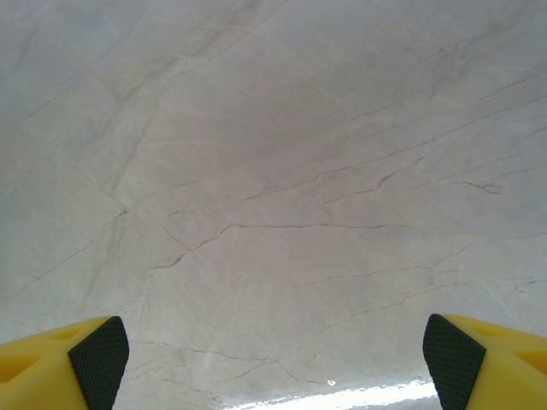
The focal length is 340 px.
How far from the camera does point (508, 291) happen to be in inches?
6.52

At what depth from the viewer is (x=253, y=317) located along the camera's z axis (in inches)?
8.11

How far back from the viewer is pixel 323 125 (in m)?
0.197

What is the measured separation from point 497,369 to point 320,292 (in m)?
0.132

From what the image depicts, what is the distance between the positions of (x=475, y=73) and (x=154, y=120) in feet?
0.646

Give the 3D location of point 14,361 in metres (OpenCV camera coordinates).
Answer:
(-0.054, 0.033, 0.071)

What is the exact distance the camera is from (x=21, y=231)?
0.879ft

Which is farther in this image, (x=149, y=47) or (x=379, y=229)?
(x=149, y=47)

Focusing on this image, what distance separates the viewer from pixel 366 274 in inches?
7.36

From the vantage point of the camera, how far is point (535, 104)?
165 millimetres

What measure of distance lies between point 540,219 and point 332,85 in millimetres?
127

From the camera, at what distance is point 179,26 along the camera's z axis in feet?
0.752

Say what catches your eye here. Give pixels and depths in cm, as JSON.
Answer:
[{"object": "table", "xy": [273, 171], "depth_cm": 20.5}]

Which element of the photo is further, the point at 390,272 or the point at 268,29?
the point at 268,29

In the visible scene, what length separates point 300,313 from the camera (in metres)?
0.197

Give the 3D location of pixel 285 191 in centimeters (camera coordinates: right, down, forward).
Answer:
(1.0, -0.9, 20.2)

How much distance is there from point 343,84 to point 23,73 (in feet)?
0.853
